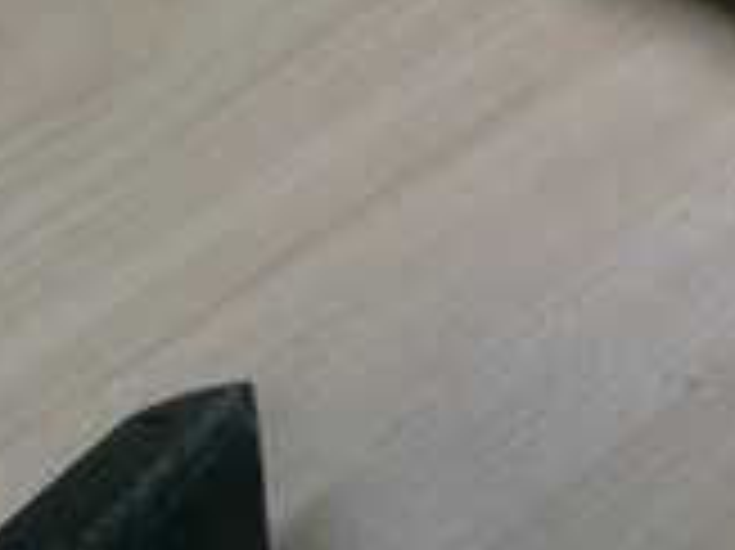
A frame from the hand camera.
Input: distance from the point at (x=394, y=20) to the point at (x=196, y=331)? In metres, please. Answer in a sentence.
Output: A string stretched from the point at (x=394, y=20) to the point at (x=196, y=331) would measure 0.056 metres.
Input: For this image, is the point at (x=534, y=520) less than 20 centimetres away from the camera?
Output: Yes
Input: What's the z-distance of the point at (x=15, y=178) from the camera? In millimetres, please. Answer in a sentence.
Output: In camera coordinates, the point at (x=15, y=178) has a depth of 143 millimetres.
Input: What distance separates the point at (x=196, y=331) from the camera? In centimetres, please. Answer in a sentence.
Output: Relative to the camera, the point at (x=196, y=331) sits at a depth of 12.6 centimetres.
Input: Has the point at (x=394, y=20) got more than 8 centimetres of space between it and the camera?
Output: Yes
